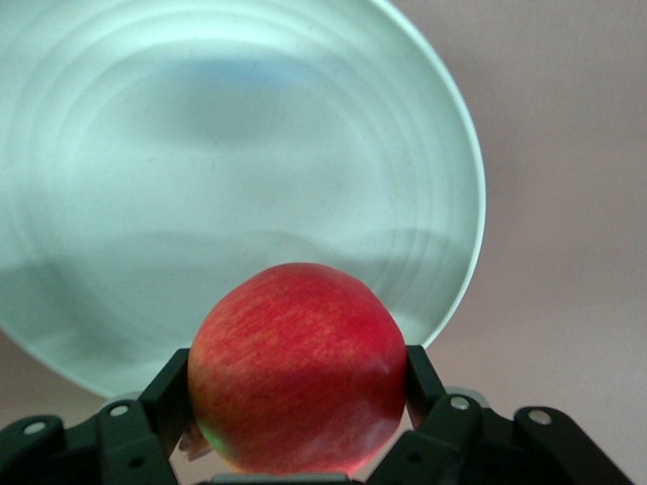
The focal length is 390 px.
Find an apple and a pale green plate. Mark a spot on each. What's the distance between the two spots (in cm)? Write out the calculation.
Apple: pixel (297, 358), depth: about 11.8 cm
Pale green plate: pixel (194, 146), depth: about 16.8 cm
Offset across the image: about 9.0 cm
Depth offset = 16.8 - 11.8 = 5.0 cm
Total distance = sqrt(offset across the image^2 + depth offset^2) = sqrt(9.0^2 + 5.0^2) = 10.3 cm
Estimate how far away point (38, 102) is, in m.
0.151
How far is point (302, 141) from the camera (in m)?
0.170
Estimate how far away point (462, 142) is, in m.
0.163
